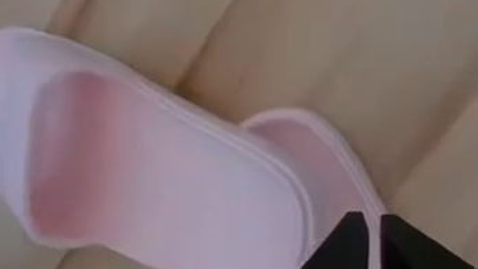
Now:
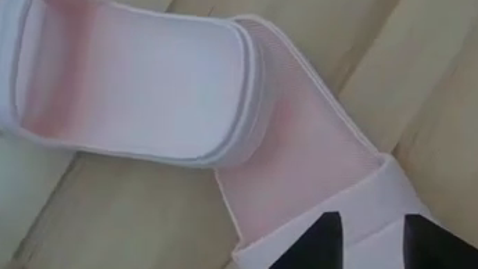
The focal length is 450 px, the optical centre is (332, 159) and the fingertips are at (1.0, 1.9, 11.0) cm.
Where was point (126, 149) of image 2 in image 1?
[142, 259]
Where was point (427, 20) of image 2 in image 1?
out of view
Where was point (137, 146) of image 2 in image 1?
[155, 260]
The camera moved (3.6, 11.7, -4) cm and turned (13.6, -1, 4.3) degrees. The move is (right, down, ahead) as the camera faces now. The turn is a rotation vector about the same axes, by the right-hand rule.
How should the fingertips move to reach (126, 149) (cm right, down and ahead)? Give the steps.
Same point in image 1: (142, 259)
Lens distortion: small
Without the rotation = (142, 259) rotated by (-13.6, 1, -4.3) degrees = (147, 394)
Disparity in y = 394 - 149 = 245 px
Pixels from centre = 394 - 159 = 235 px
Depth = (focal length * move down - pixels from centre * move ahead) / disparity = (450 * 11.7 - 235 * (-4)) / 245 = (5265 - (-940)) / 245 = 6205 / 245 = 25.3 cm
Right of the camera = (x - centre x) * depth / focal length = (126 - 332) * 25.3 / 450 = -11.6 cm
Down from the camera = (y - centre y) * depth / focal length = (149 - 159) * 25.3 / 450 = -0.6 cm
From the fingertips = (right, down, depth) - fingertips = (-11.6, -0.6, 25.3) - (1.0, 1.9, 11.0) = (-12.6, -2.5, 14.3) cm
Would the fingertips close on that exact spot? no
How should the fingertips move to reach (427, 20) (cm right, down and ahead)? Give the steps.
Same point in image 1: out of view, so can't triangulate
Depth by eye ~ 27.0 cm
Right of the camera = (x - centre x) * depth / focal length = (427 - 332) * 27.0 / 450 = 5.7 cm
Down from the camera = (y - centre y) * depth / focal length = (20 - 159) * 27.0 / 450 = -8.3 cm
From the fingertips = (right, down, depth) - fingertips = (5.7, -8.3, 27.0) - (1.0, 1.9, 11.0) = (4.7, -10.2, 16.0) cm
Would the fingertips close on that exact spot? no
